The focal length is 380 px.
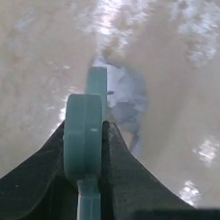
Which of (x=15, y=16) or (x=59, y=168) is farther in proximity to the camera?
(x=15, y=16)

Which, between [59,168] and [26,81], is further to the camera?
[26,81]

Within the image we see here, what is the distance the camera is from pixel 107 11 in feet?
1.091

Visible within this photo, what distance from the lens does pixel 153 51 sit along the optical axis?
33.5cm

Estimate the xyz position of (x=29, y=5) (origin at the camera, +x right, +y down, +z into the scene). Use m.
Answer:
(-0.074, -0.096, 0.338)

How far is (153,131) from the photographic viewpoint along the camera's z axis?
0.348 metres

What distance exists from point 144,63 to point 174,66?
27 millimetres

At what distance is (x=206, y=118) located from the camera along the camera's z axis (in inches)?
13.45

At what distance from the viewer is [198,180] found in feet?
1.157

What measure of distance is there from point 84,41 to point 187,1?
9.9 centimetres

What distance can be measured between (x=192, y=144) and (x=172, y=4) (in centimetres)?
12.7

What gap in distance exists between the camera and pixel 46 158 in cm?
10.3

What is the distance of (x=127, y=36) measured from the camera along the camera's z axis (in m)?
0.335

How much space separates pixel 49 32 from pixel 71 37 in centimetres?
2.0

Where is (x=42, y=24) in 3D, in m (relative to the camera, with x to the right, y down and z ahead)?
(-0.062, -0.079, 0.340)

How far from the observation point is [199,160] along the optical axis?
34.9 cm
